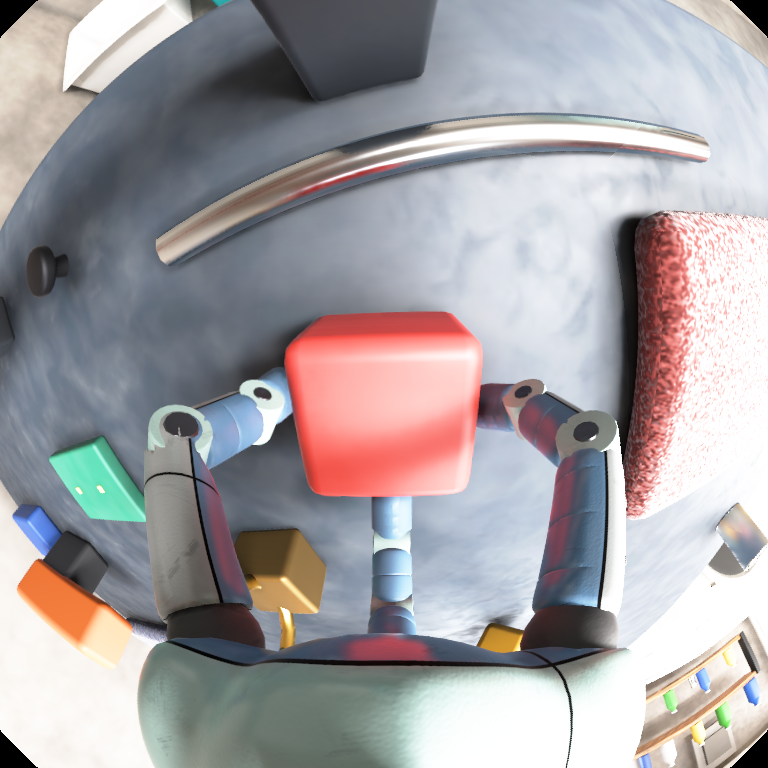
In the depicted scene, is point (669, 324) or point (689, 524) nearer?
point (669, 324)

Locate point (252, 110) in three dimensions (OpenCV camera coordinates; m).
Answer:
(-0.065, -0.136, 0.102)

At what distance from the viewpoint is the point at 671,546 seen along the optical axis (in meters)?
0.26

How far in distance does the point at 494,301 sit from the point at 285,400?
0.11m

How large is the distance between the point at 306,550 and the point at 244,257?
0.20 meters

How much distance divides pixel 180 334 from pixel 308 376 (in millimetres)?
110

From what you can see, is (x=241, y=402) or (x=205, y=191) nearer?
(x=241, y=402)

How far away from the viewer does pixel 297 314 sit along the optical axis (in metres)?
0.15

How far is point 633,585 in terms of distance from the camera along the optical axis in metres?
0.29

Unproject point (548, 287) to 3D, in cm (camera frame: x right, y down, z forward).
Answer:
(8.3, -4.9, 13.8)

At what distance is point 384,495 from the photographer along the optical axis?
0.12 m

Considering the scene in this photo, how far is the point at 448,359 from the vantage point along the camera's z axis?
9.8 cm

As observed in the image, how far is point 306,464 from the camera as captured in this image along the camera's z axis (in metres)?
0.12

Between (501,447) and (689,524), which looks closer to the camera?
(501,447)

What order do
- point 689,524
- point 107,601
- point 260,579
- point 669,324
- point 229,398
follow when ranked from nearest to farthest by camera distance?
1. point 229,398
2. point 669,324
3. point 260,579
4. point 689,524
5. point 107,601

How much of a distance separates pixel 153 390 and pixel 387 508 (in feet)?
0.56

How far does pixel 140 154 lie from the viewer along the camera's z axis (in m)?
0.10

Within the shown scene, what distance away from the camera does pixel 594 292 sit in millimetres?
137

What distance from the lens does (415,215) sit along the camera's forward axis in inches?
5.01

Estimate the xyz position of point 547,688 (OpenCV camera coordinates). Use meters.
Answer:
(0.019, 0.035, 0.020)

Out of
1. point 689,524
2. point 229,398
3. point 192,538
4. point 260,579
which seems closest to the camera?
point 192,538
